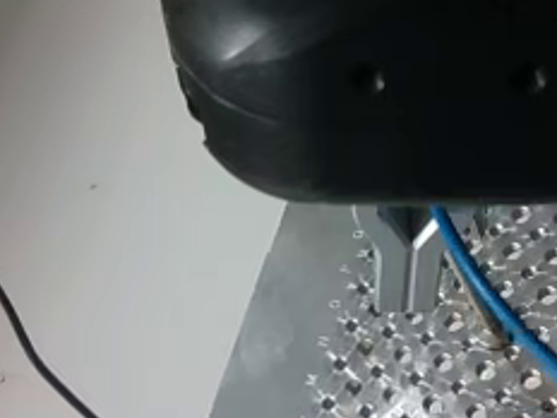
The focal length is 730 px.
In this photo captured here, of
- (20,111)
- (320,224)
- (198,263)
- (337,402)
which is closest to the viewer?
(337,402)

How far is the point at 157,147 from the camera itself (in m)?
1.55

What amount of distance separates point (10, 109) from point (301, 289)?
63.04 inches

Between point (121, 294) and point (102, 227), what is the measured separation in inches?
6.64

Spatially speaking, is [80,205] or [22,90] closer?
[80,205]

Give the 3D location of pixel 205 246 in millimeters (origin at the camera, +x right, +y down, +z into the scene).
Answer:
(-138, 71, 1405)

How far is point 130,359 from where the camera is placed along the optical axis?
1364mm

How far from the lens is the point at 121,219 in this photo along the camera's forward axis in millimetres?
1509

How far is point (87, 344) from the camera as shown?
1.41 m

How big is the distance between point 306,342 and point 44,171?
1415mm

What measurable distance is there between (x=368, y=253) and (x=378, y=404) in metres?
0.08

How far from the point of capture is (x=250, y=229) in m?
1.39

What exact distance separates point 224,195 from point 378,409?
3.698ft

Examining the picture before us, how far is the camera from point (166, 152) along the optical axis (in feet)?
5.03

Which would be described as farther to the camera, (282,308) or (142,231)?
(142,231)

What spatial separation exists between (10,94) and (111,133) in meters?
0.36

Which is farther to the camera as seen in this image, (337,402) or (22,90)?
(22,90)

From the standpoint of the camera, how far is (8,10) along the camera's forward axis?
2018mm

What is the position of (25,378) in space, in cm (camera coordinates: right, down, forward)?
(-45.0, 30.4, 134.3)

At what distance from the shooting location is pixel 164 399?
4.272ft

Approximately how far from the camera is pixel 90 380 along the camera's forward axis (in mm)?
1376

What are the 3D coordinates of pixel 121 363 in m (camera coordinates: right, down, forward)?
(-0.289, 0.287, 1.368)

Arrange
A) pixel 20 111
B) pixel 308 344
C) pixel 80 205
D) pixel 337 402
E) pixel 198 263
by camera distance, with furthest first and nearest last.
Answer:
pixel 20 111
pixel 80 205
pixel 198 263
pixel 308 344
pixel 337 402
